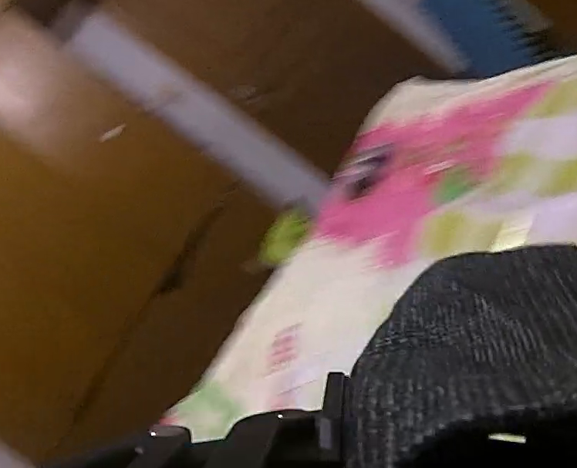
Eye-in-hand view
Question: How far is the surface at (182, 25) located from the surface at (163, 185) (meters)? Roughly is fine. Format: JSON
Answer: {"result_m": 0.9}

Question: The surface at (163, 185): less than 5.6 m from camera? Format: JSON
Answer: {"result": true}

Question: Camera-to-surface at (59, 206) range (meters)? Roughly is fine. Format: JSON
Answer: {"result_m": 2.2}

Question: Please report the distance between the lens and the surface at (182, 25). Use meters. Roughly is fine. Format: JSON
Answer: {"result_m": 2.6}

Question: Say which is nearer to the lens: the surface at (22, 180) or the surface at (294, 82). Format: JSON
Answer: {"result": "surface at (22, 180)"}

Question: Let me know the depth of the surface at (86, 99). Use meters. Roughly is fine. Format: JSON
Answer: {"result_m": 2.2}

